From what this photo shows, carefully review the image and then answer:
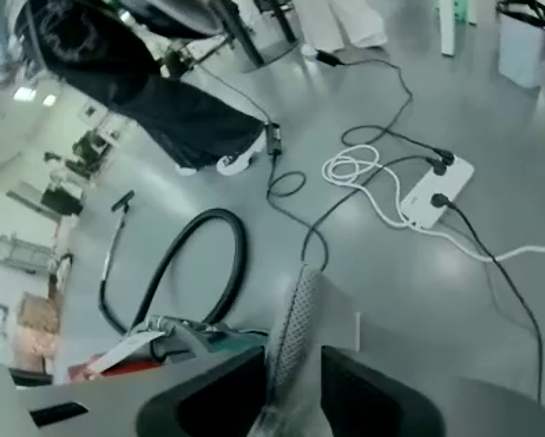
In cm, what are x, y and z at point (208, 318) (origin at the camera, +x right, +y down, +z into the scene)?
(-20.1, 30.1, 58.2)

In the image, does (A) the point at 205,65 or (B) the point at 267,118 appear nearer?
(B) the point at 267,118

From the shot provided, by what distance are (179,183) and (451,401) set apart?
4.545 ft

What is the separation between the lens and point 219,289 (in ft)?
2.12

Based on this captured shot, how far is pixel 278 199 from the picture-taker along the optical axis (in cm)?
69.6

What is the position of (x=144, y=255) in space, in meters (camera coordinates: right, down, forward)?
(-0.676, 0.178, 1.009)

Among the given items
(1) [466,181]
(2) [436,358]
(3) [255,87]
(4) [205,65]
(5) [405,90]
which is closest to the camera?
(2) [436,358]

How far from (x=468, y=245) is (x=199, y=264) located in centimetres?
81.7

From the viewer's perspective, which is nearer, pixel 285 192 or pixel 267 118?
pixel 285 192

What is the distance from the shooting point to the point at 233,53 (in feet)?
7.64

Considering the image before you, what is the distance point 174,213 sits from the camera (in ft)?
3.33

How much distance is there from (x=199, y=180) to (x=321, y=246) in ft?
2.45

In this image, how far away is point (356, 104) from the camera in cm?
75.7

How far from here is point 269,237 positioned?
0.64 metres

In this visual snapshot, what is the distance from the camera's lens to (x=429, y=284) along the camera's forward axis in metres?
0.37

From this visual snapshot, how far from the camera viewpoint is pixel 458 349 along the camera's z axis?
0.900ft

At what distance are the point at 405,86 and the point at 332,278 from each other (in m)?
0.81

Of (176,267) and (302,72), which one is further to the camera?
(302,72)

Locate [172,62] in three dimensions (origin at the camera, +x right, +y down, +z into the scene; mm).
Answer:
(-2007, -3119, 3568)

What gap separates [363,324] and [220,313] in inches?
16.09

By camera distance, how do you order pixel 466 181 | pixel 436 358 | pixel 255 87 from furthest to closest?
1. pixel 255 87
2. pixel 466 181
3. pixel 436 358

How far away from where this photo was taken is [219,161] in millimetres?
969

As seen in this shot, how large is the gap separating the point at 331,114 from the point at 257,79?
2.868ft
